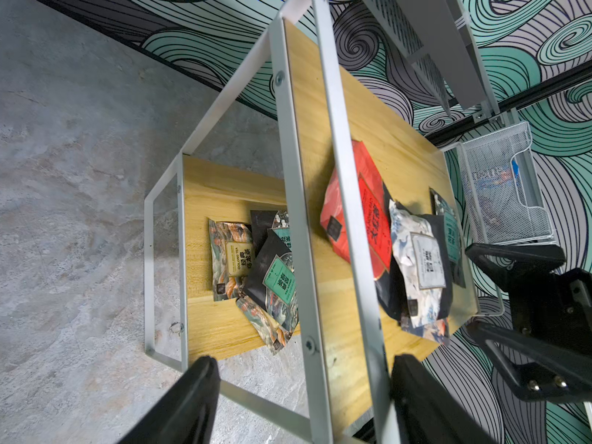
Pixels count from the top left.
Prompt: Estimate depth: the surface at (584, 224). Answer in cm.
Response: 54.5

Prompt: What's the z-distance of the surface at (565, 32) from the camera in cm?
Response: 47.6

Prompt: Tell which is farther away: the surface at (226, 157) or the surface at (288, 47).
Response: surface at (226, 157)

